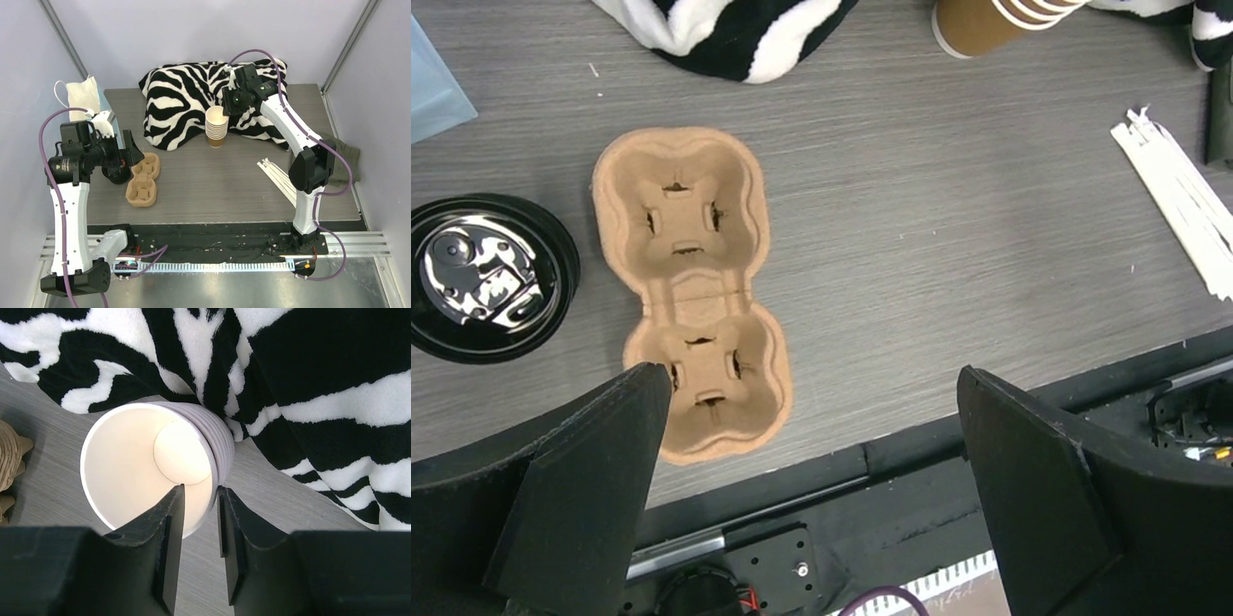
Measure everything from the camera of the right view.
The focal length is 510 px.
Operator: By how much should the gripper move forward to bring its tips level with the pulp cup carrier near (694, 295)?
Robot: 0.132 metres
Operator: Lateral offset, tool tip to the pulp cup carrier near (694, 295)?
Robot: Left: 0.078 metres
